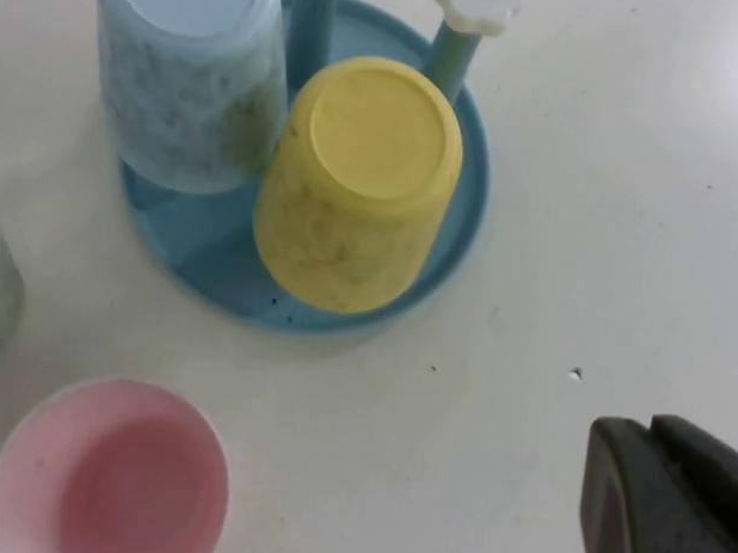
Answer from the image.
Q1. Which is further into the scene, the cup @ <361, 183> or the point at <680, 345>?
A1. point at <680, 345>

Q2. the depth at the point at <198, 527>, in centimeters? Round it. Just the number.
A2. 32

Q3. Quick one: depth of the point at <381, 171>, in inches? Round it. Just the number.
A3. 10

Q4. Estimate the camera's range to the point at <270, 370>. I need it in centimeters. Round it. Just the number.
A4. 36

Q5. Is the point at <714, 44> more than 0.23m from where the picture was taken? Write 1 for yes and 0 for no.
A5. 1

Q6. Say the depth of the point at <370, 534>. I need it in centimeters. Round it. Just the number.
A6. 35

